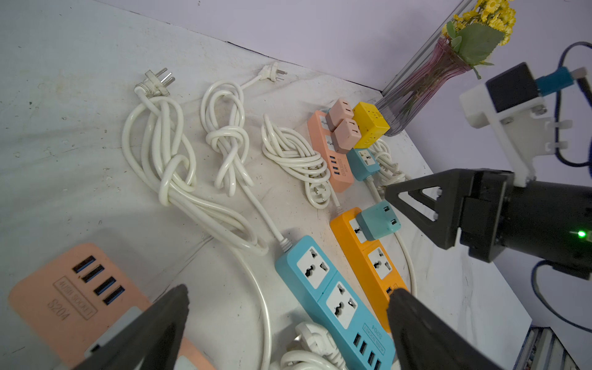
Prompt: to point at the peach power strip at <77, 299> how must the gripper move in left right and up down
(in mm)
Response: Left by 150 millimetres; down by 46 millimetres

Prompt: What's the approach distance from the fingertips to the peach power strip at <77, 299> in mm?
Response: 32 millimetres

